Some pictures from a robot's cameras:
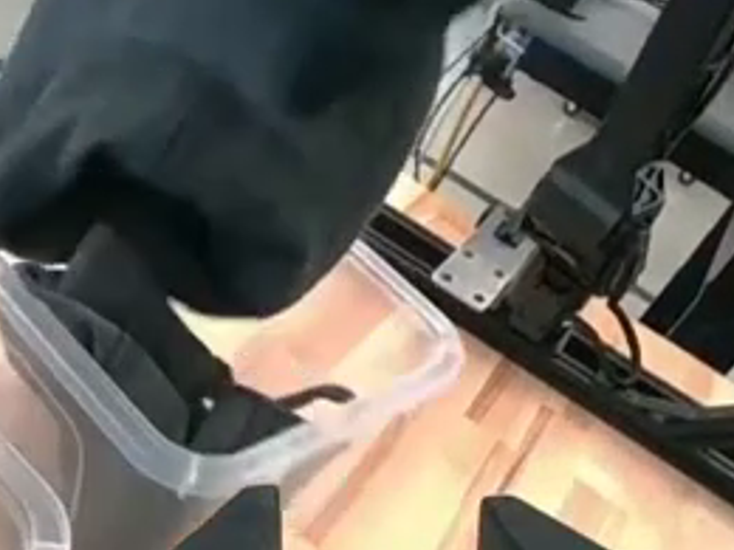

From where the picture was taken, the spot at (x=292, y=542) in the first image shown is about 553 millimetres away.
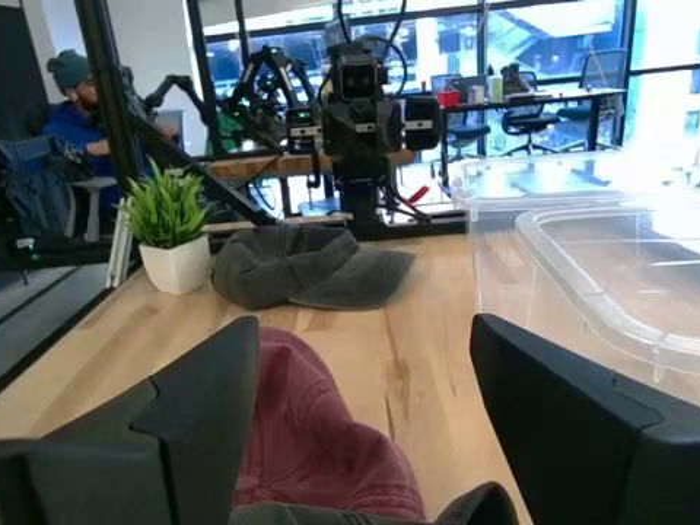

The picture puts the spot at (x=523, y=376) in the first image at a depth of 833 millimetres.
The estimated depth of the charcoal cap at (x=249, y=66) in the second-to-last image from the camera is 338 millimetres.
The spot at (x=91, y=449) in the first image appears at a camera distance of 390 millimetres.
